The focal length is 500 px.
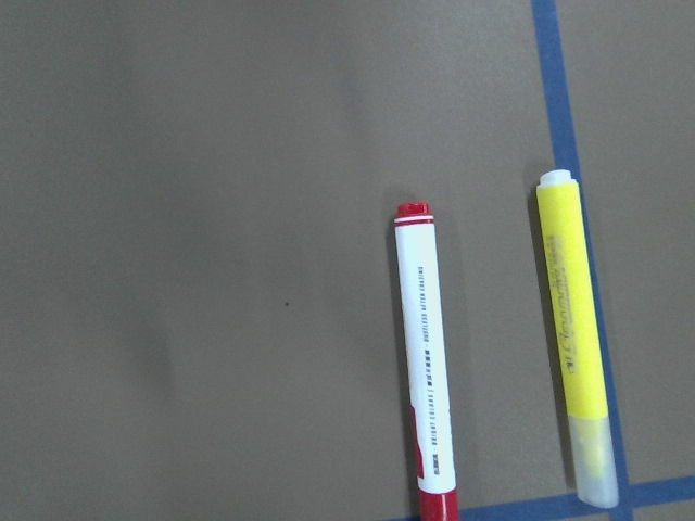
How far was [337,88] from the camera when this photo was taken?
0.210 metres

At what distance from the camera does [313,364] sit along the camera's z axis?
0.692ft

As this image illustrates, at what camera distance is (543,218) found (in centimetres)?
20.3

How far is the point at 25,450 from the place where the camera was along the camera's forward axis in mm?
210

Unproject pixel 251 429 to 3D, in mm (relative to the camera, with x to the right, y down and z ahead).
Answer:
(-40, 70, 211)

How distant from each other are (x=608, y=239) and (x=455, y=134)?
7.9 centimetres

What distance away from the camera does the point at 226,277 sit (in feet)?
0.689

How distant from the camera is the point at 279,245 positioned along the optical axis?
0.210 metres

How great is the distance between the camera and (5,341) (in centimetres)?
20.9

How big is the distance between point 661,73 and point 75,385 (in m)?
0.279

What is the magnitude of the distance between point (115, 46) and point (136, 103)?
25 mm

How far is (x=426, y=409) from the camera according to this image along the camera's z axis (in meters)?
0.198

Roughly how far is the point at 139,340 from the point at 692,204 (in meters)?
0.239

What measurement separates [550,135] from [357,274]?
9.9 cm

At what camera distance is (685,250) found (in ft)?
0.698

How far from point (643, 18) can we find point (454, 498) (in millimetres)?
214

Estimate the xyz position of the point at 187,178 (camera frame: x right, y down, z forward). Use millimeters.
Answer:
(-67, -35, 209)

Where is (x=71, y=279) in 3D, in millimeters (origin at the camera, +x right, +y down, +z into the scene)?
(-115, 7, 209)
